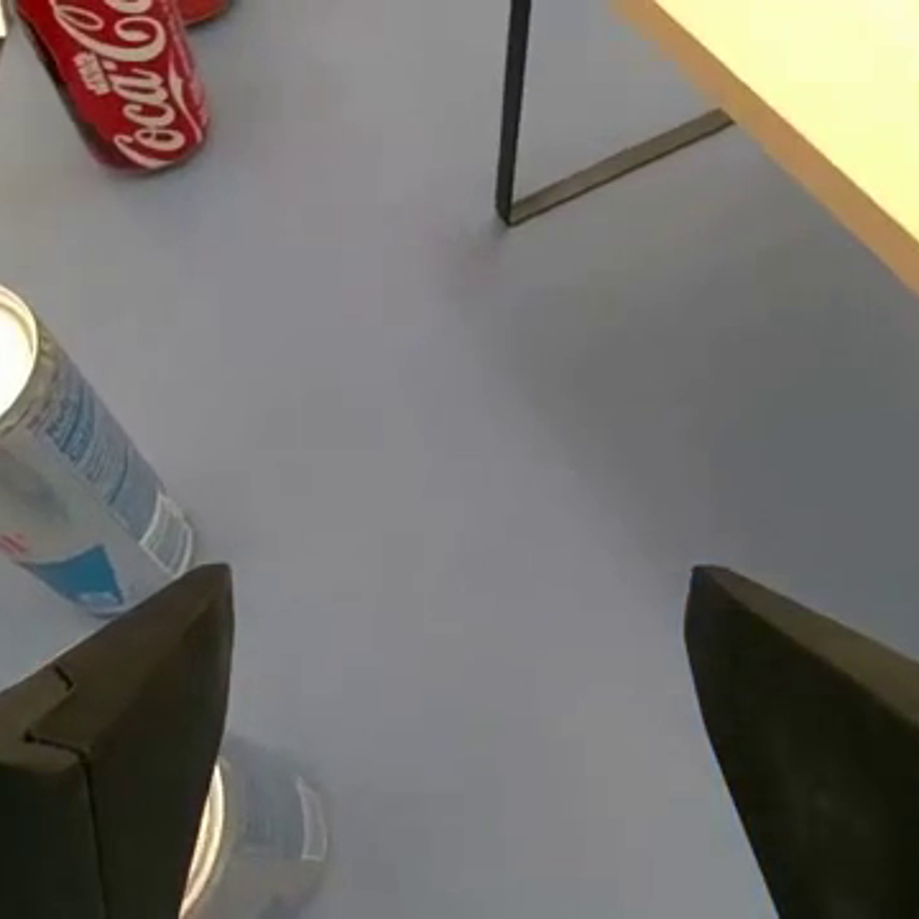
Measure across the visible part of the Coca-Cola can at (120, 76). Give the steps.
True span ≈ 6.2 cm
Endpoints: (59, 93), (192, 57)
Span in pixels = √((192 - 59)² + (93 - 57)²) = 138 px
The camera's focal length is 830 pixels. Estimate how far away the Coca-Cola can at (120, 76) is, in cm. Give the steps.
Depth = focal length × true span / span in pixels = 830 × 6.2 / 138 = 37.3 cm
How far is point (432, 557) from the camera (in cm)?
31.1
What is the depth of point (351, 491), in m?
0.326
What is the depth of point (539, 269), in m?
0.366
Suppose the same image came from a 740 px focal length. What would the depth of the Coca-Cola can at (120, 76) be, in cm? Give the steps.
Depth = focal length × true span / span in pixels = 740 × 6.2 / 138 = 33.2 cm
